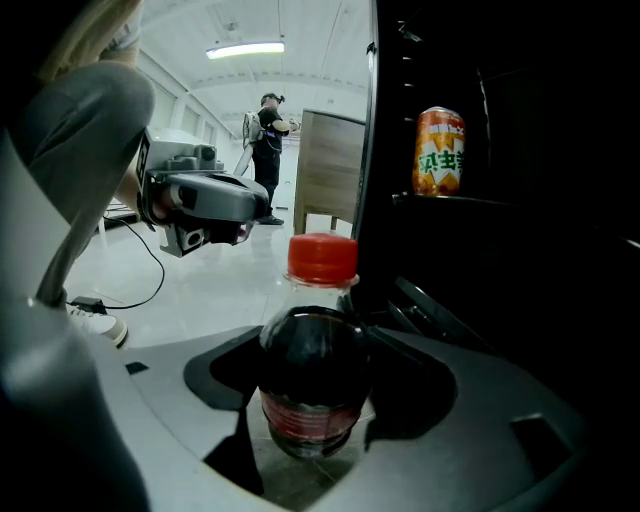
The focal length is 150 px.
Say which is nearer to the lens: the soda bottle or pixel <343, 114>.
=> the soda bottle
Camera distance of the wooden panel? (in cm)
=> 74.7 centimetres
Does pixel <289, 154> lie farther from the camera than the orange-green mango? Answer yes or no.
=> no orange-green mango in view
